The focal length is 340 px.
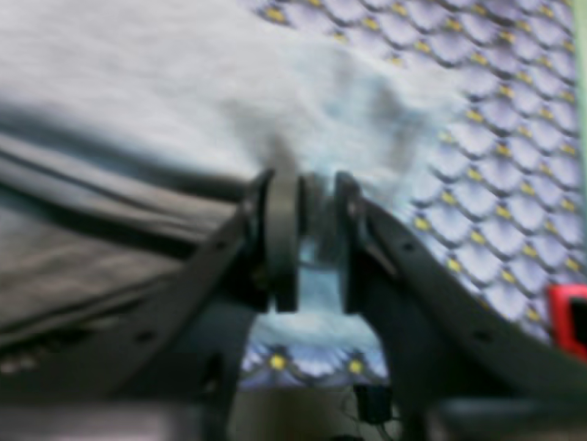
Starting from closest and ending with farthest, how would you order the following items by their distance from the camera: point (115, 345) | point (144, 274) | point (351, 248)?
point (115, 345) → point (351, 248) → point (144, 274)

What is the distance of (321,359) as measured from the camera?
0.155 m

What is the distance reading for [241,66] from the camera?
0.150m

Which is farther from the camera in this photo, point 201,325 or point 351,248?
point 351,248

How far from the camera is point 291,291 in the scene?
9.9 cm

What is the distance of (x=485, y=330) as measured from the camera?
5.7cm

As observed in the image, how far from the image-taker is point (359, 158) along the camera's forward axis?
0.478ft

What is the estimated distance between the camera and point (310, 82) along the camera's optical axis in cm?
15.4

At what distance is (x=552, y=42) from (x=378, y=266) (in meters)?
0.273

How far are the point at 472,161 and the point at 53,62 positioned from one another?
217 millimetres

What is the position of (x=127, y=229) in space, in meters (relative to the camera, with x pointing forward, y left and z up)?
(0.127, 0.061, -0.003)

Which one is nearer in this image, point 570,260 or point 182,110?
point 182,110

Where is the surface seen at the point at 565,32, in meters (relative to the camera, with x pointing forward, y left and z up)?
(0.242, -0.209, 0.144)

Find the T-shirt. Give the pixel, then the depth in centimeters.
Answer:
[106,92], 13.4 centimeters

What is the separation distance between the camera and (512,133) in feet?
0.697

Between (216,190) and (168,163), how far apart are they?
0.019m

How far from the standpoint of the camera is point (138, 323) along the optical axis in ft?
0.209

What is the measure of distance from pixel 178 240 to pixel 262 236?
0.161ft
